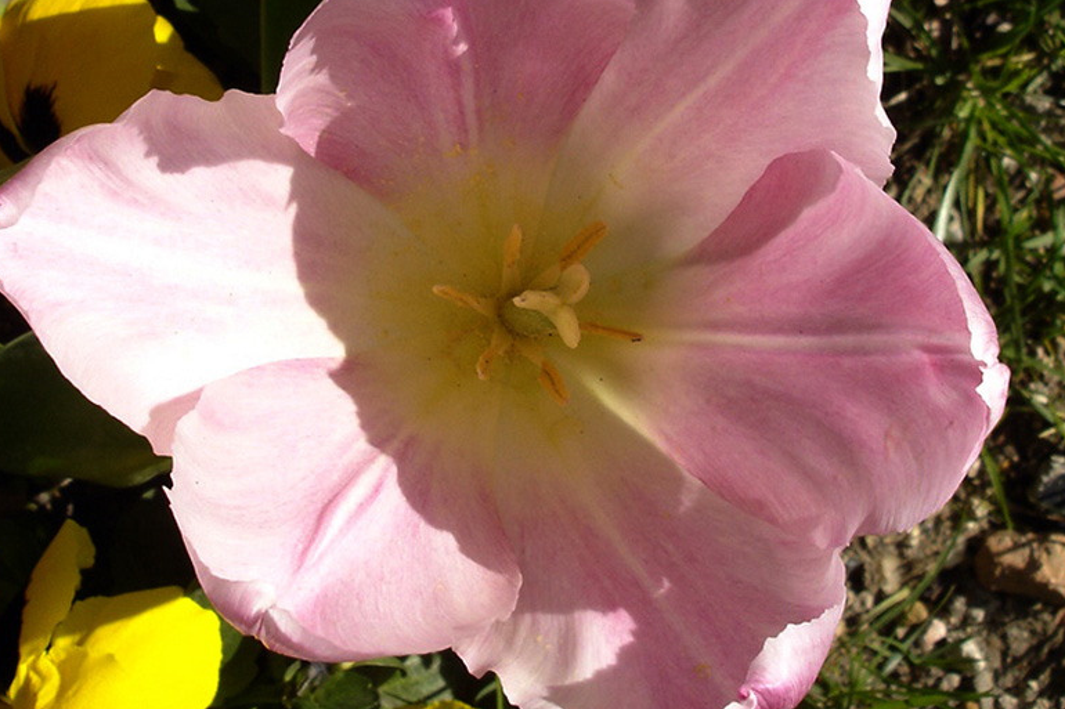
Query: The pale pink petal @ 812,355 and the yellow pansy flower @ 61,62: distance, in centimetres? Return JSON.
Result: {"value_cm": 11.1}
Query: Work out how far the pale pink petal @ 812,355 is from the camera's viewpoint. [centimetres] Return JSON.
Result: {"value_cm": 22.0}
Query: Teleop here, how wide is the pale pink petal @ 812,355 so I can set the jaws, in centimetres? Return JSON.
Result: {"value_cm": 4.0}
